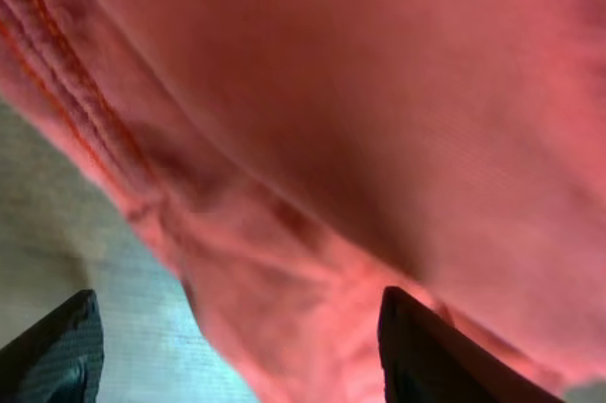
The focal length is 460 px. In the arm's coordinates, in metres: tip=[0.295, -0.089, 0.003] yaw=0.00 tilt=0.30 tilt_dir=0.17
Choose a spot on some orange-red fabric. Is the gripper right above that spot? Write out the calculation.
Orange-red fabric: pixel (358, 87)
Spot straight below the gripper: (224, 276)
Error right in the image ≈ 0.030 m
Error up in the image ≈ 0.044 m
Image right, in the arm's axes = (cos(yaw), sin(yaw)) = (cos(0.00), sin(0.00)) = (1.000, 0.000)
Image up, in the arm's axes = (-sin(yaw), cos(yaw)) = (0.000, 1.000)
Move = error right × image right + error up × image up = 0.030 × (1.000, 0.000) + 0.044 × (0.000, 1.000) = (0.030, 0.044) m
New position = tip + move = (0.295, -0.089) + (0.030, 0.044) = (0.325, -0.045) m
Length of the move = √(0.030² + 0.044²) = 0.053 m
Lined up (within 0.02 m)? 0.053 ≥ 0.02, so no
